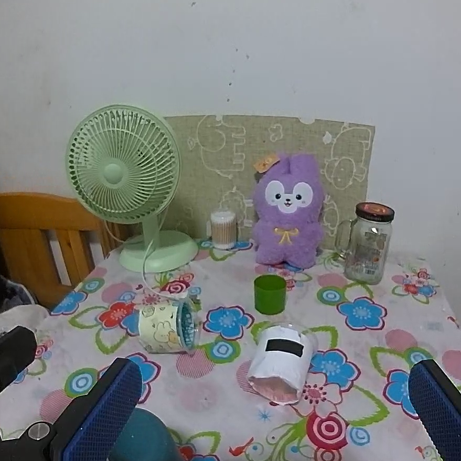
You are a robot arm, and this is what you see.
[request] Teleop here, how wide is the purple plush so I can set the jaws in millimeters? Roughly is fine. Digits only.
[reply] 128
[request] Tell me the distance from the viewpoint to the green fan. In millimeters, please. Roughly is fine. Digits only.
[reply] 459
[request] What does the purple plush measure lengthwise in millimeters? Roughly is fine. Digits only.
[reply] 214
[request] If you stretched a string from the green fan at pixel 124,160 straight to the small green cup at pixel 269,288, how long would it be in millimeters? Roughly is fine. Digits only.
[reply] 319
